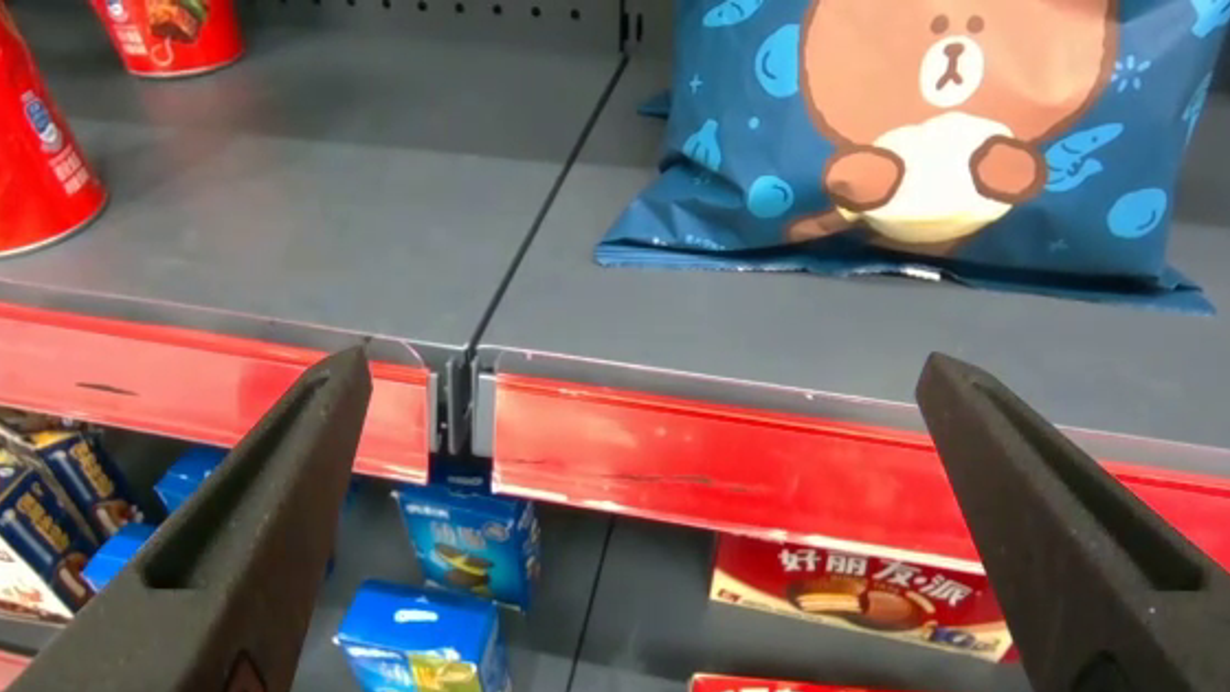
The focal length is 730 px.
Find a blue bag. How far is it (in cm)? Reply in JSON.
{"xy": [925, 139], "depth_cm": 24.3}
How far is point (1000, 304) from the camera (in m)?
0.260
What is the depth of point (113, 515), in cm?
65.1
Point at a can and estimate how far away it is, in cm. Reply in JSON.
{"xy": [174, 36], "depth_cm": 40.3}
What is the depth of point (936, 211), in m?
0.257
